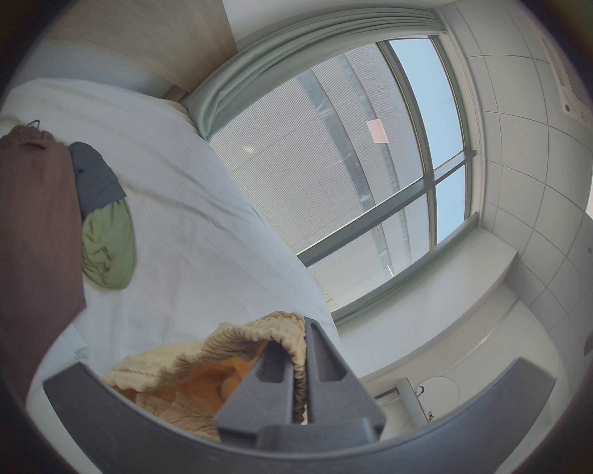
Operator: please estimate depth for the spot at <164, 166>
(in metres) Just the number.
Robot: 0.378
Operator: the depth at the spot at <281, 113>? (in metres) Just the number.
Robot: 0.946
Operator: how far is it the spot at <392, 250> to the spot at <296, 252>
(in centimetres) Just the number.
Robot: 115.3
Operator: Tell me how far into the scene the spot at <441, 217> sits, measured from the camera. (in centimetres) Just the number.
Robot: 169.4
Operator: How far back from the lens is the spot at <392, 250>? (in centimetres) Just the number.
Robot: 173.8
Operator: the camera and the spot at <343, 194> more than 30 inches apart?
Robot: yep
